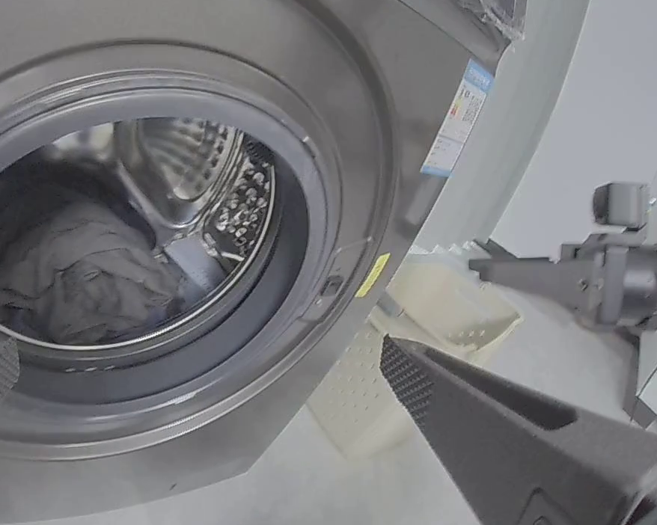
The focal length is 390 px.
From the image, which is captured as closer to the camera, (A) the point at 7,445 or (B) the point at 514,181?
(A) the point at 7,445

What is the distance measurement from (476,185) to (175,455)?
182.1cm

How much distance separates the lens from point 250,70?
0.19 meters

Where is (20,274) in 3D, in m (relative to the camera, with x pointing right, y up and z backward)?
(-0.301, -0.030, -0.316)

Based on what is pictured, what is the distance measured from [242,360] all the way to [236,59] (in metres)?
0.30

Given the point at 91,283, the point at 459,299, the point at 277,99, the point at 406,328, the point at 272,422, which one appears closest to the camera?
the point at 277,99

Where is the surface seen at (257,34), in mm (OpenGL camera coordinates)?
(-32, 118, -178)

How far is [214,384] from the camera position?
390mm

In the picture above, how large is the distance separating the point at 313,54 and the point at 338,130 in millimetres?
65

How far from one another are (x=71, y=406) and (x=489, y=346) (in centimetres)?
76.6

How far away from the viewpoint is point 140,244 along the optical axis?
403mm

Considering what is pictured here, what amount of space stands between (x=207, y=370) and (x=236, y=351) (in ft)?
0.11

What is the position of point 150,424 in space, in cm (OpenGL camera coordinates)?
(-16.9, -17.7, -37.6)

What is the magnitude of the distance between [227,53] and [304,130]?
80 mm

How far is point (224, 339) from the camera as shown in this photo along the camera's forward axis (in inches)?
15.78

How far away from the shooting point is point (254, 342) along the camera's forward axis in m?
0.39

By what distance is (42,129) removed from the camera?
0.13 metres

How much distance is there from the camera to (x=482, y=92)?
0.35m

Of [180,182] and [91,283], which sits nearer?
[91,283]

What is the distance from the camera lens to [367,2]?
0.665ft

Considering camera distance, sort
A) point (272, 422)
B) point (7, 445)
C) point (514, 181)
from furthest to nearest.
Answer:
point (514, 181), point (272, 422), point (7, 445)

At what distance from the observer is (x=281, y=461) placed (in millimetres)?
752
